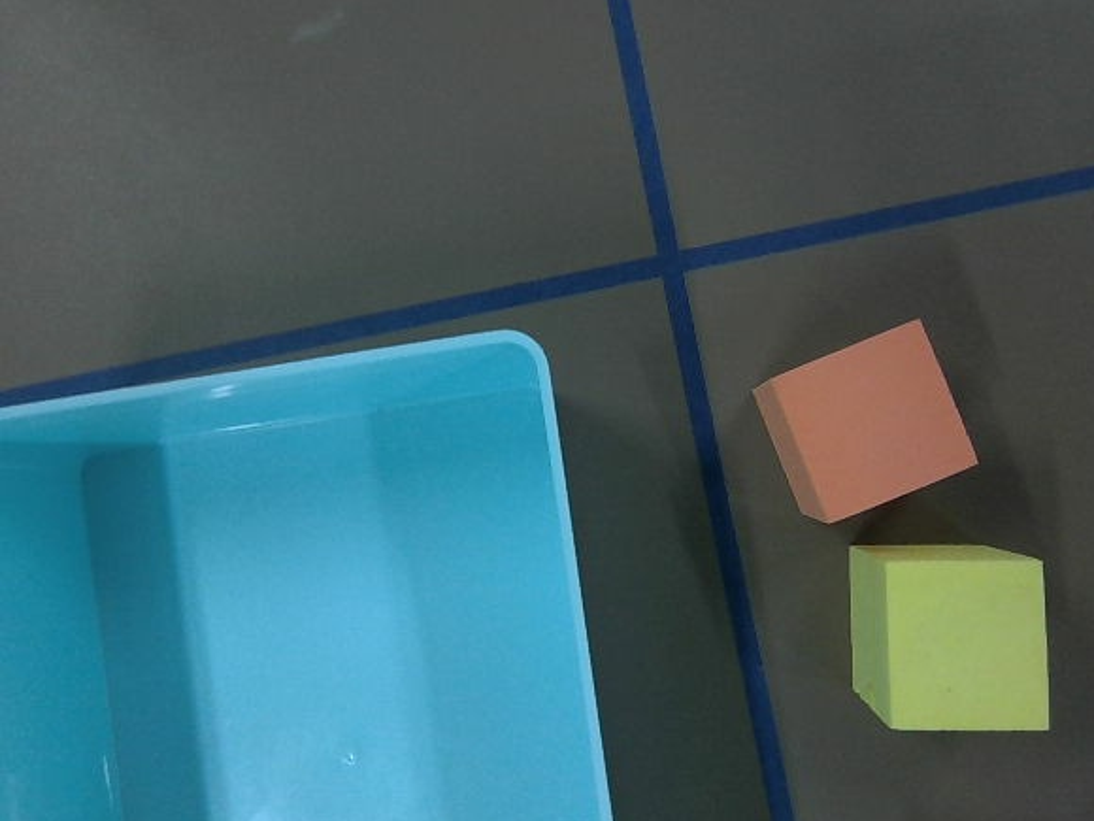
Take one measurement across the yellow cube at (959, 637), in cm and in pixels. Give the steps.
Physical size ≈ 7.8 cm
Endpoints: (851, 637), (1045, 637)
Size in pixels = 1045 - 851 = 194 px
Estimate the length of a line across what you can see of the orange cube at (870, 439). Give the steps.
Physical size ≈ 6.0 cm
Endpoints: (835, 353), (894, 497)
Size in pixels = sqrt((894 - 835)^2 + (497 - 353)^2) = 156 px
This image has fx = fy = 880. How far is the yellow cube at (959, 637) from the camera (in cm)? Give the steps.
Distance = focal length * physical size / size in pixels = 880 * 7.8 / 194 = 35.4 cm
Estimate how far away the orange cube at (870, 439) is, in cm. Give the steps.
Distance = focal length * physical size / size in pixels = 880 * 6.0 / 156 = 33.8 cm
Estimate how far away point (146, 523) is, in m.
0.406
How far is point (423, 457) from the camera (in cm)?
40.1
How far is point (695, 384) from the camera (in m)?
0.401
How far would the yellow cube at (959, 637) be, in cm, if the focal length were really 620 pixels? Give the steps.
Distance = focal length * physical size / size in pixels = 620 * 7.8 / 194 = 24.9 cm
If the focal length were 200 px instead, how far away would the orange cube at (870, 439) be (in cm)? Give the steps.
Distance = focal length * physical size / size in pixels = 200 * 6.0 / 156 = 7.7 cm
